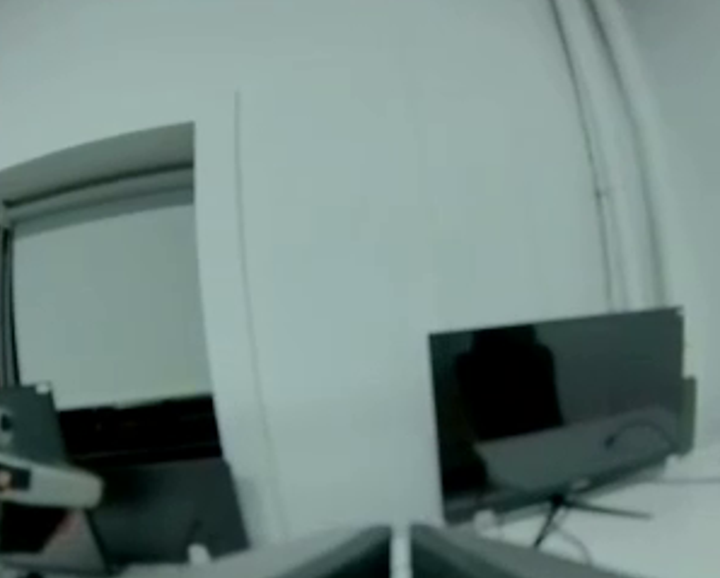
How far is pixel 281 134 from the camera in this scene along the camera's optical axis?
908 mm

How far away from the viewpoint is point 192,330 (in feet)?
3.210

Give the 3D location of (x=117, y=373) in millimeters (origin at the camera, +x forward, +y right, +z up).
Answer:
(942, -705, -219)

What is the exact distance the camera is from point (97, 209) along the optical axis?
1.005 metres

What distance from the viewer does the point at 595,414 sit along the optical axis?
0.629 m

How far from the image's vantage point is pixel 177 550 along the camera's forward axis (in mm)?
646

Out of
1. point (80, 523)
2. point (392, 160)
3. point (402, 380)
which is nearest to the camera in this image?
point (80, 523)

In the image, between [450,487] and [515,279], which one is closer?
[450,487]

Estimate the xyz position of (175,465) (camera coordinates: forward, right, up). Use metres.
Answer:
(0.676, -0.401, -0.357)

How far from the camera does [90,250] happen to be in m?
0.986

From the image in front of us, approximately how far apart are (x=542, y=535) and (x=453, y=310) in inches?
22.29

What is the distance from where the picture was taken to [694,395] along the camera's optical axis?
0.769 meters

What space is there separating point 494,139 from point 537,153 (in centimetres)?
14.1

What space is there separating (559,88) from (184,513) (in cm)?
156.8

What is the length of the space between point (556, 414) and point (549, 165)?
28.77 inches

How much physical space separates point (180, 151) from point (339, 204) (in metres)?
0.478

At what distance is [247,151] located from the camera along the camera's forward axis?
89.1 cm

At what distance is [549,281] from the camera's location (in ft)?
3.056

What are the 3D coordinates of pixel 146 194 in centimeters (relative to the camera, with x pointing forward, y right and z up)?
(102.3, -63.1, 29.3)

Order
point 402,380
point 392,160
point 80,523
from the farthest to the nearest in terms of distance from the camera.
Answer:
point 392,160, point 402,380, point 80,523

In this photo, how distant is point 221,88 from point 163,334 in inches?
26.66

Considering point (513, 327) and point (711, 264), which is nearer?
point (513, 327)
